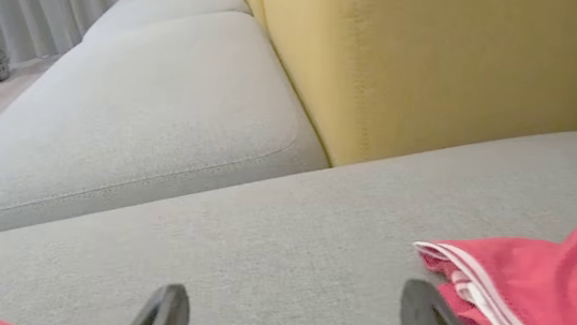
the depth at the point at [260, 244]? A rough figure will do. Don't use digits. Three hundred seventy-six millimetres.
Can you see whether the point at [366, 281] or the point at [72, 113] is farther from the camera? The point at [72, 113].
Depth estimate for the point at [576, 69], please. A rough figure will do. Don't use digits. Six hundred ten millimetres.
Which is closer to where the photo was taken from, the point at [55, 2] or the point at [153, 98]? The point at [153, 98].
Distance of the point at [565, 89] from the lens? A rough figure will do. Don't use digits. Six hundred seventeen millimetres.
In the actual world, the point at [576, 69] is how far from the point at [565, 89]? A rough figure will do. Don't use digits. Twenty-three millimetres.
